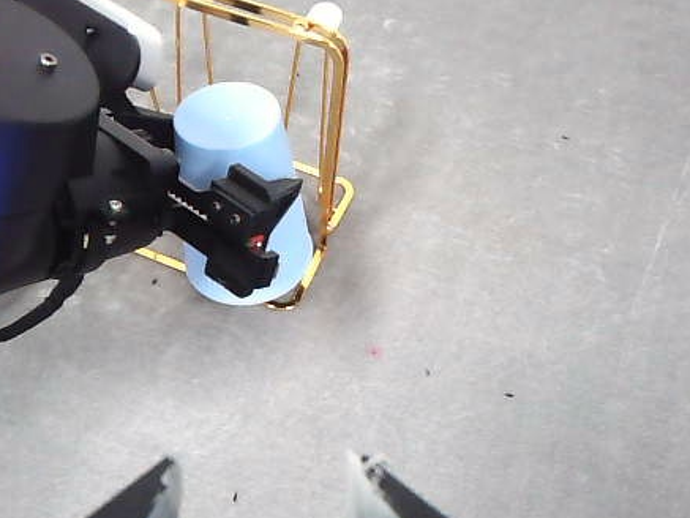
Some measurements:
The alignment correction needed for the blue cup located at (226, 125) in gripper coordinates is 2.4 cm left and 4.2 cm up.
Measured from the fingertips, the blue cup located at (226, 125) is 26.3 cm away.
